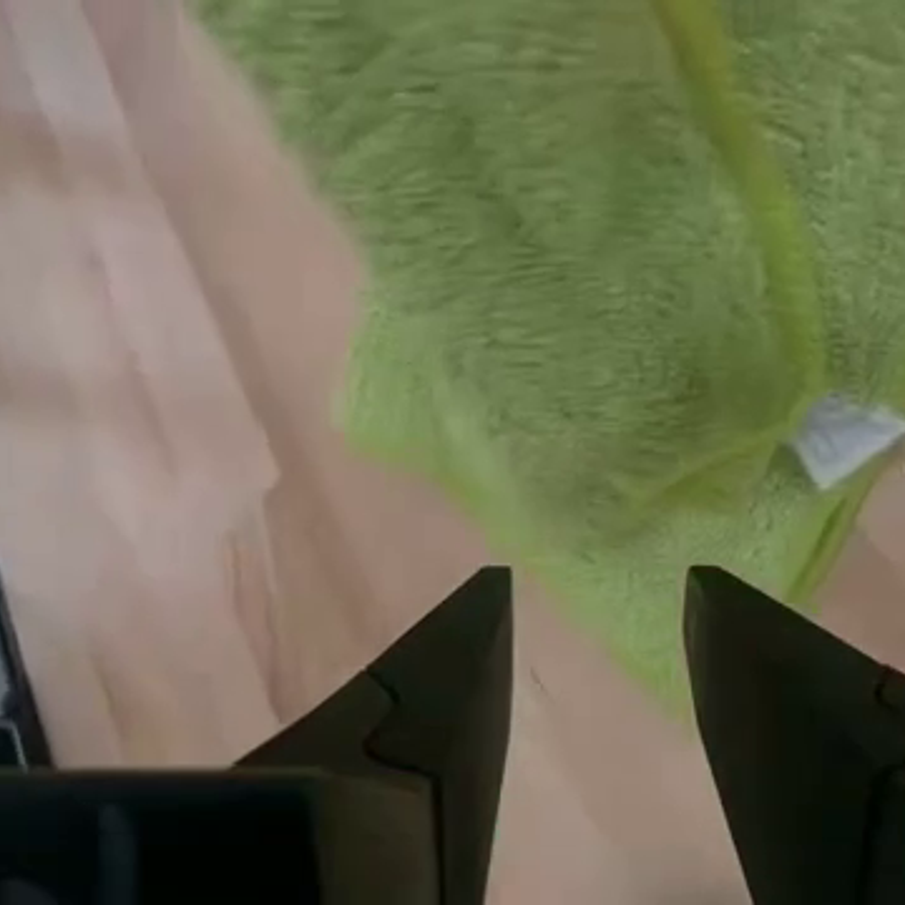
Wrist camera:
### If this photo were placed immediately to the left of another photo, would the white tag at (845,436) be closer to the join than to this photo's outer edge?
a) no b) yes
b)

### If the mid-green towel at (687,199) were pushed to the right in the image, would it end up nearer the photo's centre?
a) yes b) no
b)

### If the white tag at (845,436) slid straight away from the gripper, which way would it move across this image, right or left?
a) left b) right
b)

